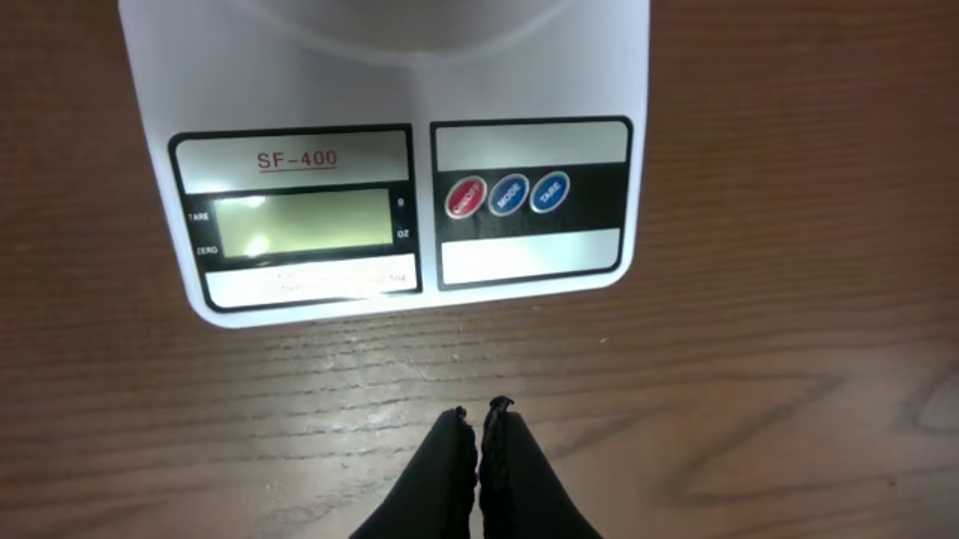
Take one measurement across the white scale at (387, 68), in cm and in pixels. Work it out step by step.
True span ≈ 15.1 cm
Edge pixels: (153, 164), (642, 164)
Span in the image = 642 - 153 = 489 px
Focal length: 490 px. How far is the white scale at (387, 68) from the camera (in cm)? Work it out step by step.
Depth = focal length · true span / span in the image = 490 · 15.1 / 489 = 15.1 cm
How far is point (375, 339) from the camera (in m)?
0.18
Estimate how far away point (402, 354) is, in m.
0.19
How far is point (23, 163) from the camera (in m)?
0.15
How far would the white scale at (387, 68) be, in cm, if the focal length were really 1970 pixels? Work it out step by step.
Depth = focal length · true span / span in the image = 1970 · 15.1 / 489 = 60.8 cm
